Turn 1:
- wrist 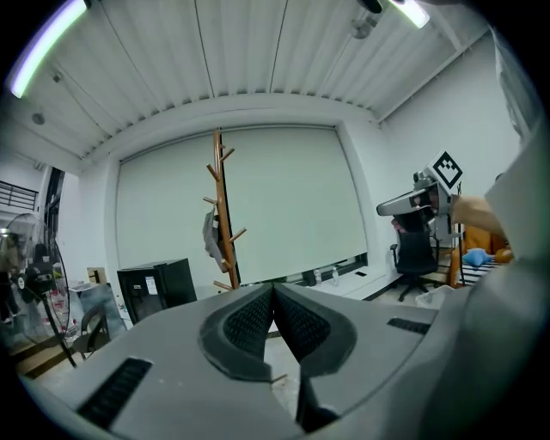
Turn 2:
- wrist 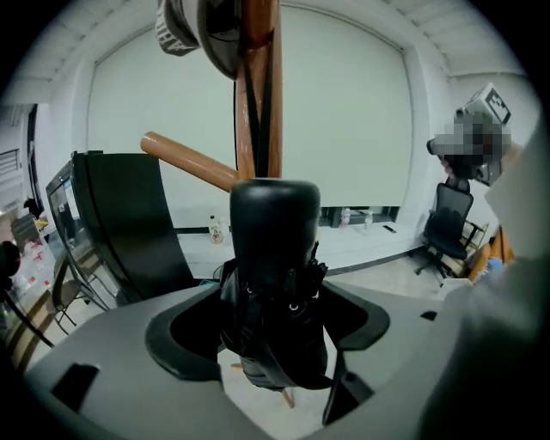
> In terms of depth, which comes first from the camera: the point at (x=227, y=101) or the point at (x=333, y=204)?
The point at (x=227, y=101).
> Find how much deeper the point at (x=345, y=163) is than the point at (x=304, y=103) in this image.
0.20 metres.
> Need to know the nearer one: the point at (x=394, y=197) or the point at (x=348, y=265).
The point at (x=348, y=265).
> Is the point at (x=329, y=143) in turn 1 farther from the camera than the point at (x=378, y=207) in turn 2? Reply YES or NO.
YES.
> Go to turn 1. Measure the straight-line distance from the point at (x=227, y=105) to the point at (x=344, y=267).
2.58 metres.
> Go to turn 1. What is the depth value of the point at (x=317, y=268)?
1.43 metres.
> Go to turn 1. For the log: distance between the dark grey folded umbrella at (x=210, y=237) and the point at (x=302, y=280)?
1.36 metres.
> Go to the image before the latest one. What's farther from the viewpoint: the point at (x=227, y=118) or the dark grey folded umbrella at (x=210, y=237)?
The point at (x=227, y=118).
